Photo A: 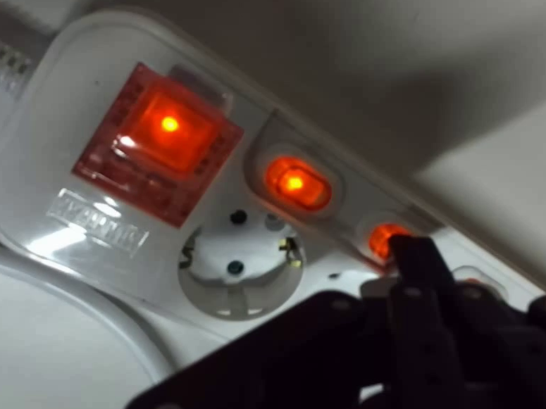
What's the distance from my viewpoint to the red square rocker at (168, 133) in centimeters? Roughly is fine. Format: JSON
{"estimate_cm": 14}

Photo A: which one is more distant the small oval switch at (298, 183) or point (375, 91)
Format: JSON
{"estimate": "point (375, 91)"}

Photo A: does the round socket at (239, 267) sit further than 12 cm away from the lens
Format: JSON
{"estimate": true}

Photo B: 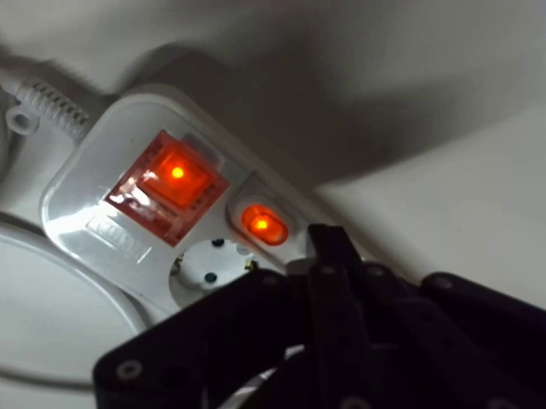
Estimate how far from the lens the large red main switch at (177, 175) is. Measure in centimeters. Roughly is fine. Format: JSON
{"estimate_cm": 15}

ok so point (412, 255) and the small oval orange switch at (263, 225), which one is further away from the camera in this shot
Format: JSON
{"estimate": "point (412, 255)"}

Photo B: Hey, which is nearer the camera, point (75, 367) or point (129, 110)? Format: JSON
{"estimate": "point (129, 110)"}

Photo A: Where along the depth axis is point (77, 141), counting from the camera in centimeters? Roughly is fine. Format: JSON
{"estimate_cm": 14}

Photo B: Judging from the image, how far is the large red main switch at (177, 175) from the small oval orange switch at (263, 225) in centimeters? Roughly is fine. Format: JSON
{"estimate_cm": 4}

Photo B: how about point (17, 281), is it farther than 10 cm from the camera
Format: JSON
{"estimate": true}

